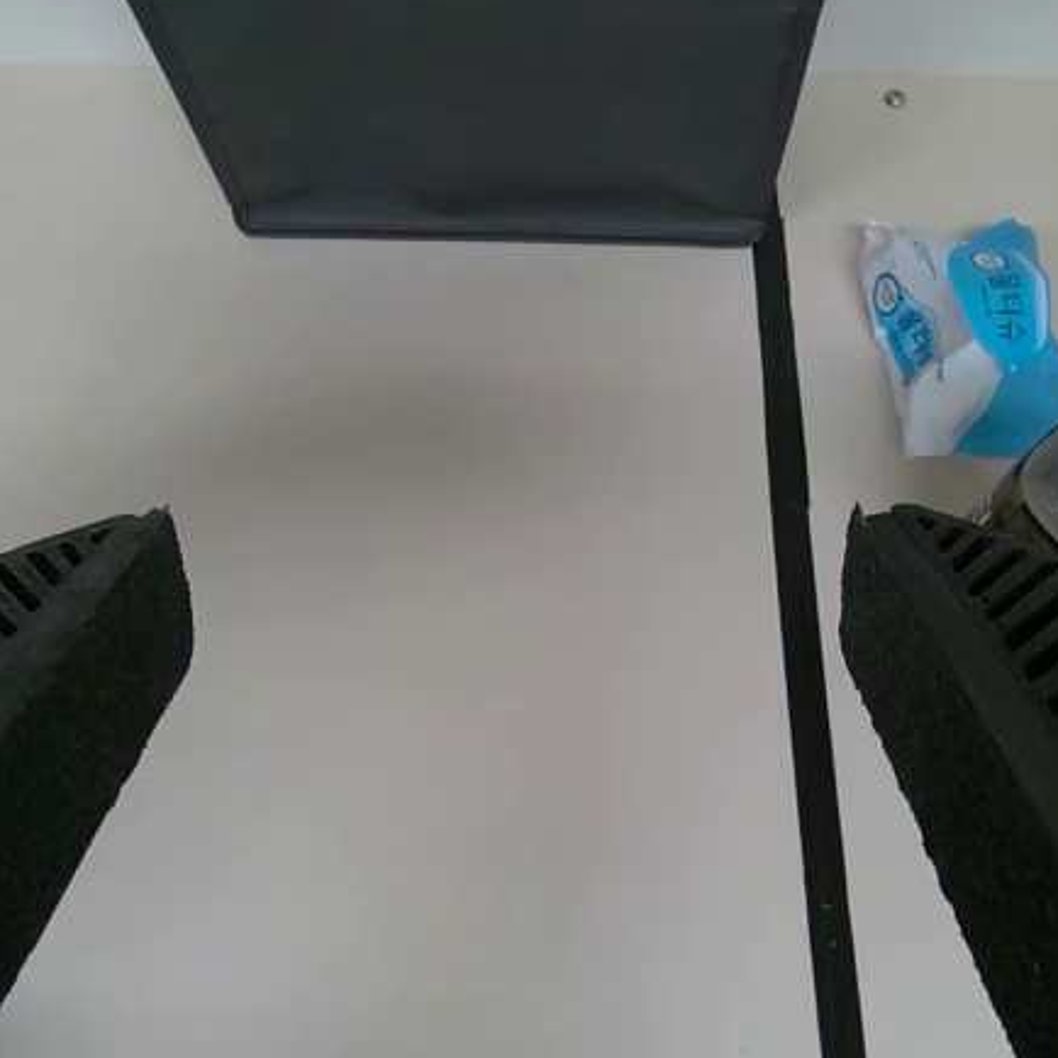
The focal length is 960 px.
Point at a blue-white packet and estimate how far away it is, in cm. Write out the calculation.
Position in the image: (981, 371)
Edge pixels: (883, 356), (1050, 312)
Size in the image = sqrt((1050 - 883)^2 + (356 - 312)^2) = 173 px
Physical size: about 8.0 cm
Distance = focal length * physical size / size in the image = 960 * 8.0 / 173 = 44.4 cm
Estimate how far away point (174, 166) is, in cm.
55.7
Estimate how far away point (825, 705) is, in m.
0.433
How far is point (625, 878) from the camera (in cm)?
40.2
